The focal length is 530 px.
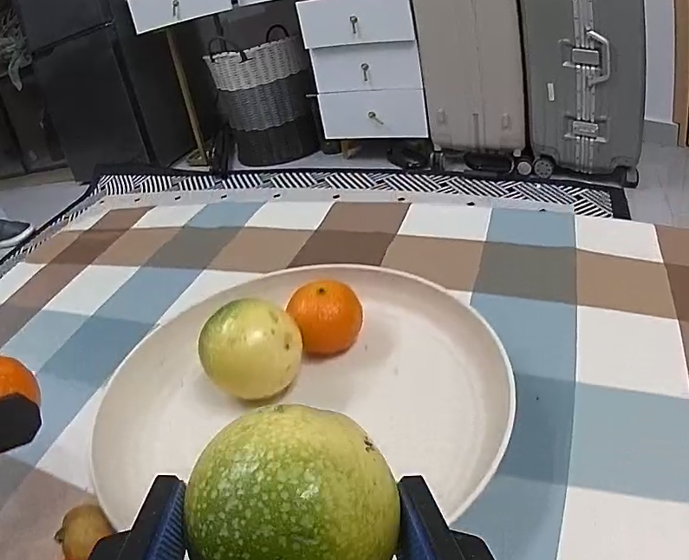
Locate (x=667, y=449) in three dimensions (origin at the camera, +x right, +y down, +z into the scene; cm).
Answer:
(16.4, 7.6, 22.0)

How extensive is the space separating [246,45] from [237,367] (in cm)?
209.4

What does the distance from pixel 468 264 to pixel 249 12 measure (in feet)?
6.67

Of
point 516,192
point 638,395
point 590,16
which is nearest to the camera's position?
point 638,395

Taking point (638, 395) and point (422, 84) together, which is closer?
point (638, 395)

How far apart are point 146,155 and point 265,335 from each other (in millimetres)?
2152

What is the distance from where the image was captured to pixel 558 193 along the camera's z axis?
157.9cm

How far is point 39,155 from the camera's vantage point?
8.483 ft

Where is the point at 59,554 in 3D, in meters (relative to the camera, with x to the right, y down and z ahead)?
(-0.142, 0.134, 0.212)

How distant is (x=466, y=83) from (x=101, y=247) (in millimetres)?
1429

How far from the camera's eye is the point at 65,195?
7.624ft

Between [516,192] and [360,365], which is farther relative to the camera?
[516,192]

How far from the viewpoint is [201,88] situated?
7.066 feet

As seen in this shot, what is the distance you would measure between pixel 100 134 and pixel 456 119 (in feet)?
5.05

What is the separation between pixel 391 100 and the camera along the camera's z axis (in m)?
1.75

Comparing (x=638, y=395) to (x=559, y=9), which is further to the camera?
(x=559, y=9)

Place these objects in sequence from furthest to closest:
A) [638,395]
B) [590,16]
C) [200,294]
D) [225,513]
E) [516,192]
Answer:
[516,192] > [590,16] > [200,294] > [638,395] > [225,513]

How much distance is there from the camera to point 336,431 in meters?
0.11

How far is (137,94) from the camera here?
200.3 cm

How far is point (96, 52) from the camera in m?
1.93

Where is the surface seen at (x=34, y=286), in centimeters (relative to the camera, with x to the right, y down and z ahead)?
(-30.5, -0.2, 46.4)

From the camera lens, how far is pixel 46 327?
39.5 centimetres

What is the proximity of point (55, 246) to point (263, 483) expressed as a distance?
0.54m
